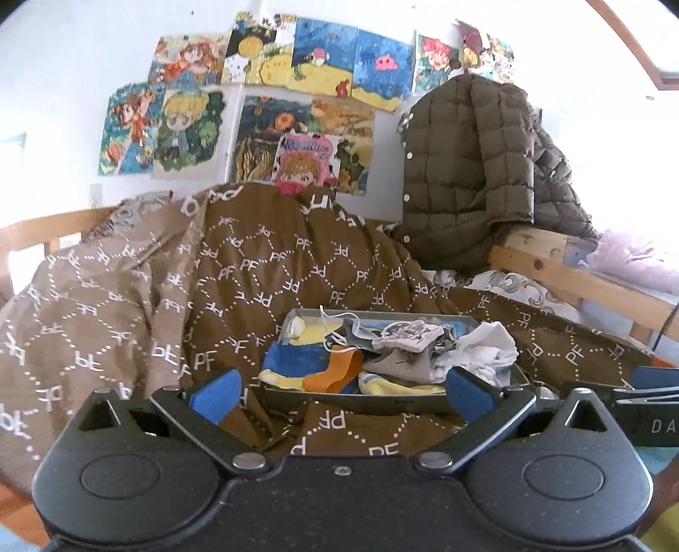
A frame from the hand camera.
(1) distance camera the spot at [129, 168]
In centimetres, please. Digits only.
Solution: 97.0
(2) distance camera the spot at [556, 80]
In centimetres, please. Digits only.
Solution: 128.6
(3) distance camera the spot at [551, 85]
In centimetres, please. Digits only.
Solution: 129.0
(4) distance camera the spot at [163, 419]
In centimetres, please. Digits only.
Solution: 7.4
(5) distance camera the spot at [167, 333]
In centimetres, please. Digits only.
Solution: 34.7
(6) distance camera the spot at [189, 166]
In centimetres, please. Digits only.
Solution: 103.5
